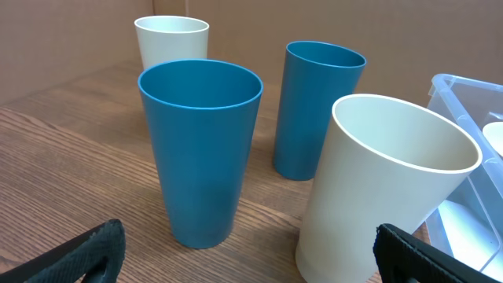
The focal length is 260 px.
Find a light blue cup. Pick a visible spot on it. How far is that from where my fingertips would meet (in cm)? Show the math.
Where the fingertips would meet: at (250, 232), depth ≈ 9.5 cm
Light blue cup: at (201, 93), depth ≈ 23.7 cm
Forward = object depth - fingertip depth = 23.7 - 9.5 = 14.2 cm
Right of the fingertips ≈ -4.7 cm
Down from the fingertips ≈ -7.9 cm
Total distance = sqrt(forward^2 + right^2 + down^2) = sqrt(14.2^2 + (-4.7)^2 + (-7.9)^2) = 16.9 cm
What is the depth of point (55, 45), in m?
0.473
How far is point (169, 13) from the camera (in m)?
0.633
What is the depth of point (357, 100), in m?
0.198
